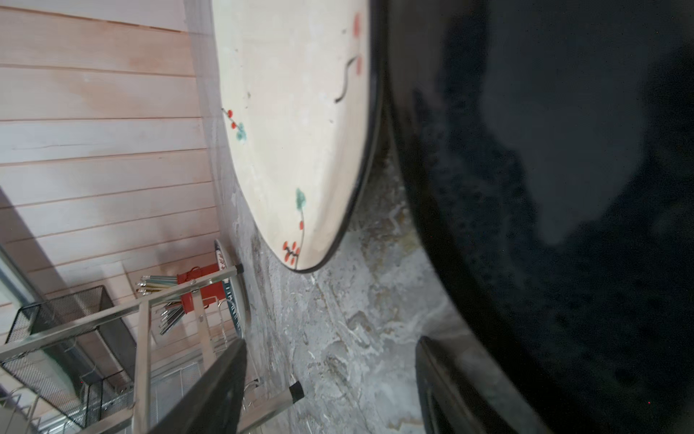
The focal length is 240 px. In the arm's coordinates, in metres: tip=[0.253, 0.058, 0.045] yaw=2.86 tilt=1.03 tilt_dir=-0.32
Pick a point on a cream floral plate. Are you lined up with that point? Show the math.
Cream floral plate: pixel (300, 112)
Where the gripper would land, going straight down: (389, 314)
Gap right in the picture ≈ -0.064 m
Gap up in the picture ≈ 0.077 m
Picture right, in the arm's axes = (cos(yaw), sin(yaw)) = (cos(2.86), sin(2.86)) = (-0.961, 0.278)
Picture up, in the arm's axes = (-sin(yaw), cos(yaw)) = (-0.278, -0.961)
Move = gap right * picture right + gap up * picture up = -0.064 * (-0.961, 0.278) + 0.077 * (-0.278, -0.961) = (0.040, -0.092) m
New position = tip + move = (0.253, 0.058) + (0.040, -0.092) = (0.293, -0.034) m
Length of the move = sqrt(0.040^2 + (-0.092)^2) = 0.100 m
Lined up (within 0.02 m)? 0.100 >= 0.02, so no
